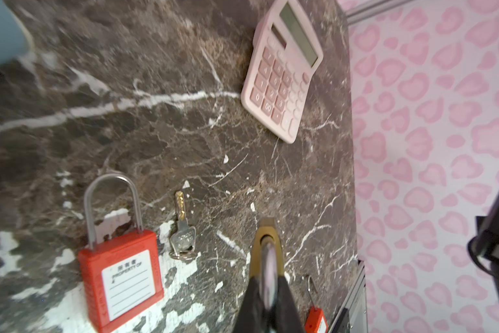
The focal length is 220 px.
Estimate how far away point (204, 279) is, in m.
0.205
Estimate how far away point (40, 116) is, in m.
0.120
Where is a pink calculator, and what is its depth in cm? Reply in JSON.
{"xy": [281, 67], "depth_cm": 27.9}
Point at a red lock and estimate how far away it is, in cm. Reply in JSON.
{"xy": [120, 273], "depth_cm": 13.2}
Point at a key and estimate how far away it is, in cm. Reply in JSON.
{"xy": [182, 229], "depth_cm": 18.5}
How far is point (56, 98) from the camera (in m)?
0.125
